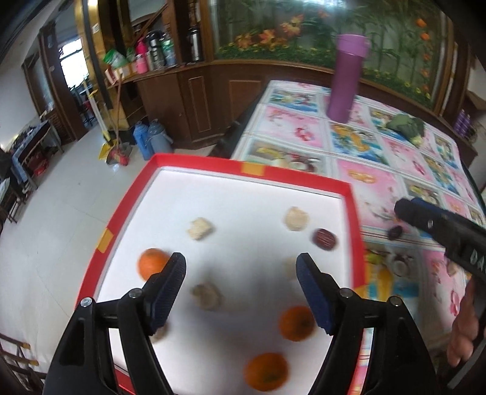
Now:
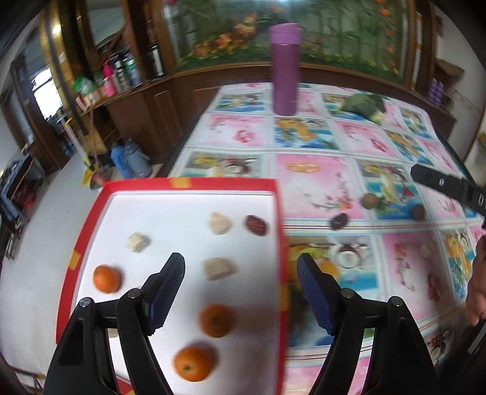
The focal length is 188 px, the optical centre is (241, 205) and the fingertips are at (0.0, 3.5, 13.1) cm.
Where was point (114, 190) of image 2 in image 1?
[163, 165]
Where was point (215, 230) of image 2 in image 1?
[293, 226]
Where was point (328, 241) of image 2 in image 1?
[386, 250]
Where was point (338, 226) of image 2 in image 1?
[393, 237]
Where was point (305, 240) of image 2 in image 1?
[368, 246]
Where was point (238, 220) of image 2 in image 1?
[314, 220]
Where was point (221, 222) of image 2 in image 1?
[300, 218]
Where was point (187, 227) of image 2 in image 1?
[260, 219]
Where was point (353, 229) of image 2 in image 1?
[403, 241]
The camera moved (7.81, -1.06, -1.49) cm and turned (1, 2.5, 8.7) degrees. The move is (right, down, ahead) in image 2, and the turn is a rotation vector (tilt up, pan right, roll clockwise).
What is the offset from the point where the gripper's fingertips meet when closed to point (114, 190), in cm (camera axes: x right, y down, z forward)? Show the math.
In image 1: (163, 165)
Lens distortion: too large to triangulate
Depth ≈ 25.2 cm
Right of the camera ≈ -20.3 cm
Down from the camera ≈ -2.4 cm
From the fingertips = (right, down, depth) - fingertips = (-20.3, -2.4, 25.2) - (0.0, 3.5, 13.1) = (-20.3, -5.9, 12.1) cm
Between the fingers? no
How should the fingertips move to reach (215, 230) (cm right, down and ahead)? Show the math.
In image 1: (293, 226)
Lens distortion: small
With the camera's turn undone = (293, 226) rotated by (-1, -2.5, -8.7) degrees = (287, 222)
Parallax in x = 287 - 215 = 72 px
Pixels from centre = 287 - 241 = 46 px
Depth = (focal length · move right - pixels from centre · move ahead) / parallax = (188 · 7.81 - 46 · (-1.49)) / 72 = (1468.28 - (-68.54)) / 72 = 1536.82 / 72 = 21.3 cm
Right of the camera = (x - centre x) · depth / focal length = (215 - 241) · 21.3 / 188 = -2.9 cm
Down from the camera = (y - centre y) · depth / focal length = (230 - 205) · 21.3 / 188 = 2.8 cm
From the fingertips = (right, down, depth) - fingertips = (-2.9, 2.8, 21.3) - (0.0, 3.5, 13.1) = (-2.9, -0.7, 8.2) cm
Between the fingers? no
